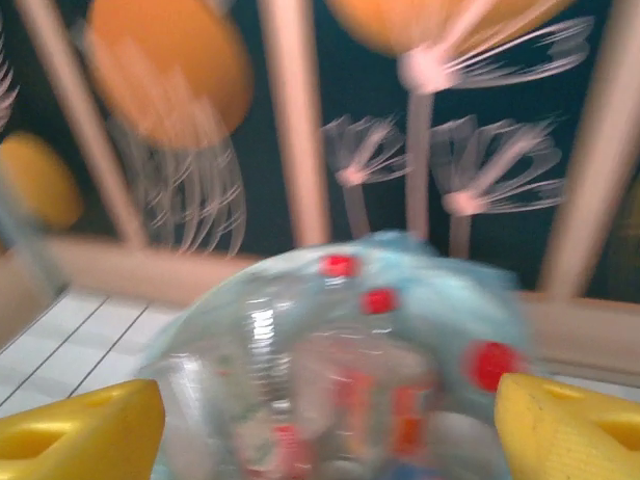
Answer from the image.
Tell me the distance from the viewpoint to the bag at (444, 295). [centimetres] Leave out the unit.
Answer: 33.2
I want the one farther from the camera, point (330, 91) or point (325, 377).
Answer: point (330, 91)
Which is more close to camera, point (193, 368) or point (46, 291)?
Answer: point (193, 368)
